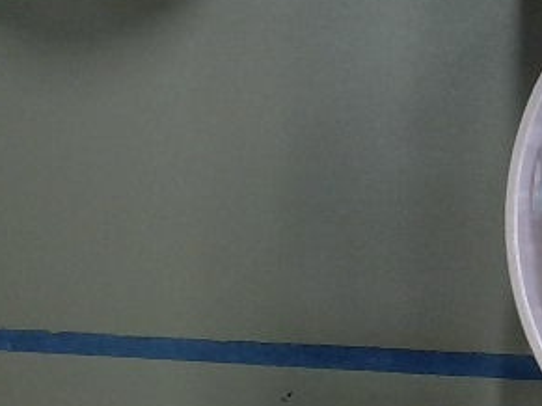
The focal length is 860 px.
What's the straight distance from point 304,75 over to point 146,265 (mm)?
110 mm.
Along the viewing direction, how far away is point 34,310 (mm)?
402 mm.
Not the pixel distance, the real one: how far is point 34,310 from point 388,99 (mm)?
185 mm.
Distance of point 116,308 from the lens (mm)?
392 mm.
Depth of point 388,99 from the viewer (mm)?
375 mm.
